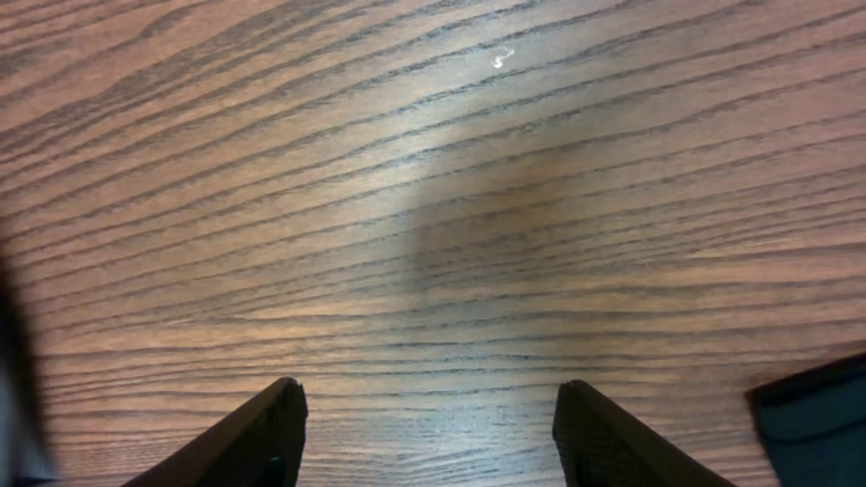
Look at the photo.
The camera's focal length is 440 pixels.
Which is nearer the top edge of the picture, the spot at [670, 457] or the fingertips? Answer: the fingertips
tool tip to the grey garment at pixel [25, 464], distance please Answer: 0.250 metres
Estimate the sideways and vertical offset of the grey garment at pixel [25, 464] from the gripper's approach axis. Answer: 0.203 metres to the left, 0.122 metres down
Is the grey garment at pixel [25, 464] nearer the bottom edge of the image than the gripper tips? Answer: yes
